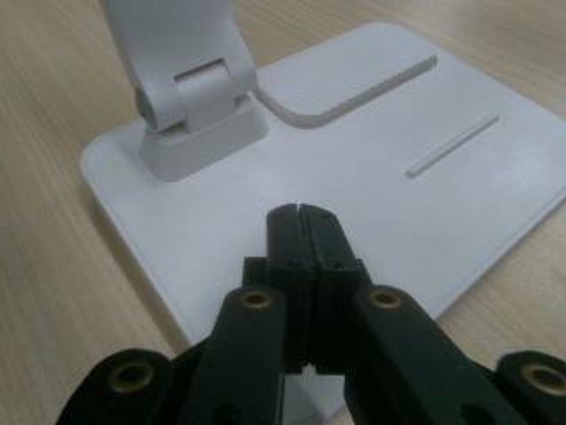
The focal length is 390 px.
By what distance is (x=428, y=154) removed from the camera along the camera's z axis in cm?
14.6

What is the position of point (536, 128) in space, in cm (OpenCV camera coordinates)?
(10.2, -3.4, 16.0)

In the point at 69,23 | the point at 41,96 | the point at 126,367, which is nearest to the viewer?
the point at 126,367

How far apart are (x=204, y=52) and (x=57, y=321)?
0.311ft

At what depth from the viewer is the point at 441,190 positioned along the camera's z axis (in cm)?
13.6

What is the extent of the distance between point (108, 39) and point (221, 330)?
0.721 ft

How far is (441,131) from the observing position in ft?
0.507

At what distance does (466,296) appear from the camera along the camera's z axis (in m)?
0.126

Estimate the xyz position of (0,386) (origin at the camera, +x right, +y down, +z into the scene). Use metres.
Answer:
(-0.079, 0.049, 0.102)

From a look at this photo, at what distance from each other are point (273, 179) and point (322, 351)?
7.0 centimetres

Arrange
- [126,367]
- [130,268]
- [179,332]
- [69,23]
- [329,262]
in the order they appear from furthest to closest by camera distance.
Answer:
[69,23] > [130,268] > [179,332] > [329,262] > [126,367]

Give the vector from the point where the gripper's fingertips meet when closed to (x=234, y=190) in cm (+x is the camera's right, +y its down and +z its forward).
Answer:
(-2.0, -1.4, 1.8)

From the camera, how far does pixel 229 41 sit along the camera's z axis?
0.401 ft

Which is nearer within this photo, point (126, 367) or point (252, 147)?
point (126, 367)

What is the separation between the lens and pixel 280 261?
0.260 feet

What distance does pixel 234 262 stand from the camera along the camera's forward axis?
11.4 centimetres

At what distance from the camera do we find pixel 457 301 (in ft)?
0.376

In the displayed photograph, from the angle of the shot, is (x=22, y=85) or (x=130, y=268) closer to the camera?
(x=130, y=268)

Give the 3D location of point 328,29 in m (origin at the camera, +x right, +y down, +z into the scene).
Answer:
(0.027, -0.112, 0.236)

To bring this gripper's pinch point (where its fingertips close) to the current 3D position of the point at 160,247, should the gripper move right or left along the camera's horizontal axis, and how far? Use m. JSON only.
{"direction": "left", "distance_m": 0.040}

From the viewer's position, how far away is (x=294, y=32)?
0.232 m

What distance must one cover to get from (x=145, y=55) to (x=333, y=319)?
0.089 m

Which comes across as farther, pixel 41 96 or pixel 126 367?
pixel 41 96

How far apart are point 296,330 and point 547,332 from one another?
0.294 ft

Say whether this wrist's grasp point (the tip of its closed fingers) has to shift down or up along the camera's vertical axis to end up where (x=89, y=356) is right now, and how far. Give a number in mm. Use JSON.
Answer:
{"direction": "down", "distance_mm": 35}

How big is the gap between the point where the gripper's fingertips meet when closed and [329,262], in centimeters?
3.5

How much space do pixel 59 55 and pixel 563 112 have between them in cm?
26.4
